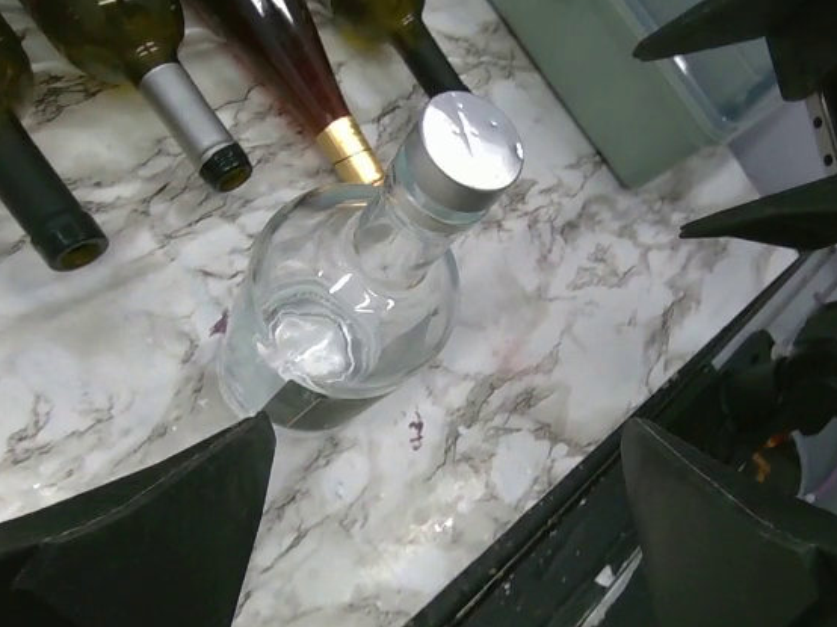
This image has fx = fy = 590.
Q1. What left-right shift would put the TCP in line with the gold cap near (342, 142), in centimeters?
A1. Left: 7.9 cm.

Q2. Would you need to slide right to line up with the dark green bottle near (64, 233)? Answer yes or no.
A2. No.

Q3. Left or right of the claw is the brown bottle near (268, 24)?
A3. Left.

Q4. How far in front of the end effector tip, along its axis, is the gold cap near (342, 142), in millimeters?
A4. 276 mm.

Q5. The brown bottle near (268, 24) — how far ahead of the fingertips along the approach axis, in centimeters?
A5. 31.8 cm.

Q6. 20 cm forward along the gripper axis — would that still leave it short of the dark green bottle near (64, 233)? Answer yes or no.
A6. No.

